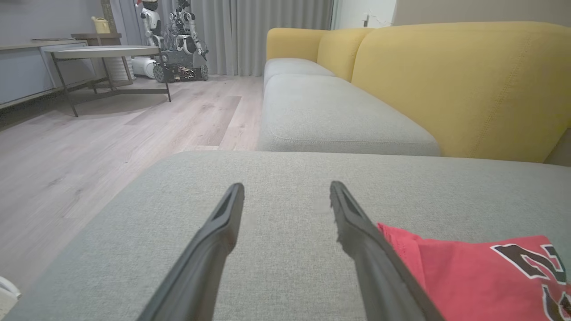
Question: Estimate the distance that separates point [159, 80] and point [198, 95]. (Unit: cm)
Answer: 89.9

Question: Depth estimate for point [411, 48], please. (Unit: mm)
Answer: 892

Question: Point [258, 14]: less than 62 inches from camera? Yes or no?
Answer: No.

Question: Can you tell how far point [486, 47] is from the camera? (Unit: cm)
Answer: 57.7

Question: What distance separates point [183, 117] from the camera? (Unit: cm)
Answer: 170.7

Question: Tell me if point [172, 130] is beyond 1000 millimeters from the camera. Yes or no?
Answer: Yes.

